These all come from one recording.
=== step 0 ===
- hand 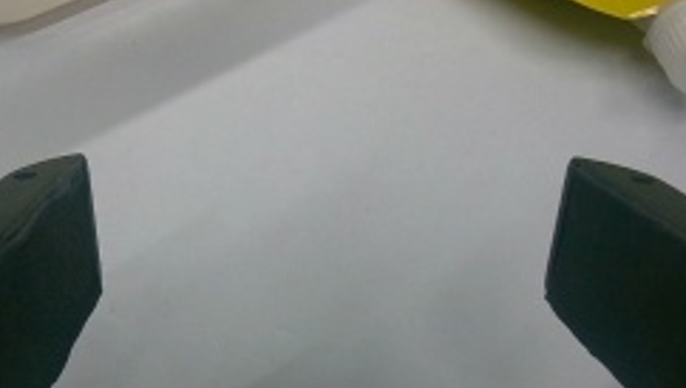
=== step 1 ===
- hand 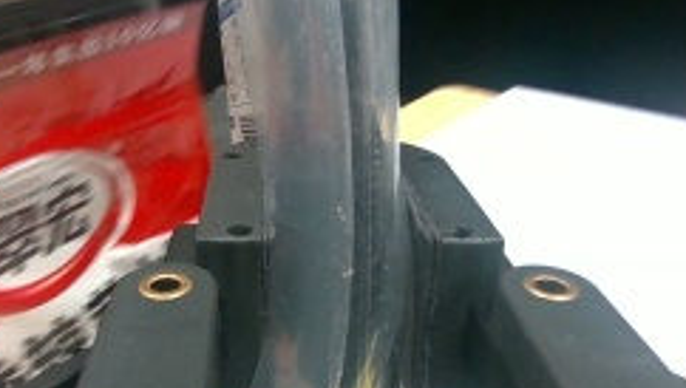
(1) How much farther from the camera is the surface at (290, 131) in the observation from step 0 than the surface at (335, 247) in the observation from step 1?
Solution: 8.6 cm
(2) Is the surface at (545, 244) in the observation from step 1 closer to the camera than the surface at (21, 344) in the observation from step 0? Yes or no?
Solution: no
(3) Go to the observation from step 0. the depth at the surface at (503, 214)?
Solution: roughly 15.5 cm
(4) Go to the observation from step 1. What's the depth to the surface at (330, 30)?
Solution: roughly 8.0 cm
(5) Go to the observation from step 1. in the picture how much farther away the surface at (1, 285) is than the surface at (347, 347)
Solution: roughly 13.1 cm
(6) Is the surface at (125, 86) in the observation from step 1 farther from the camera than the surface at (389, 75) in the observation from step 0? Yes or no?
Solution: yes
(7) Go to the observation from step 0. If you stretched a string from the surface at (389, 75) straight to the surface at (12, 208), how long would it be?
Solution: roughly 12.8 cm
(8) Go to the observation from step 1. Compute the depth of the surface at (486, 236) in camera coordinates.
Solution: roughly 8.5 cm
